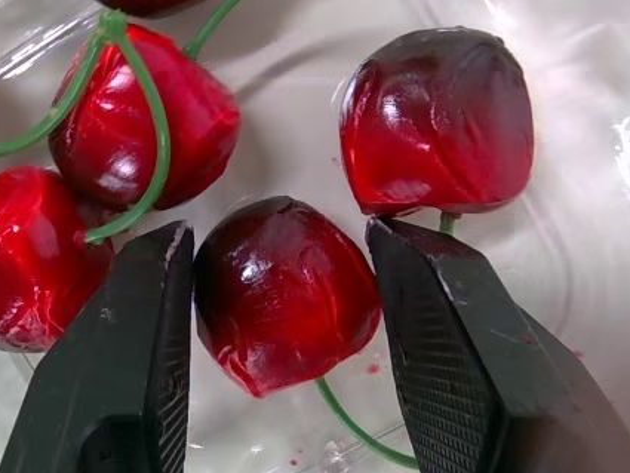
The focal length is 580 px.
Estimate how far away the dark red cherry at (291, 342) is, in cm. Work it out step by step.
True size ≈ 2.8 cm
Edges: (215, 359), (379, 324)
Apparent size = √((379 - 215)² + (359 - 324)²) = 168 px
Distance = focal length · true size / apparent size = 580 · 2.8 / 168 = 9.7 cm
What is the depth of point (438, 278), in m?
0.07
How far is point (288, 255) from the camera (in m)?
0.09
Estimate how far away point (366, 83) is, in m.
0.09
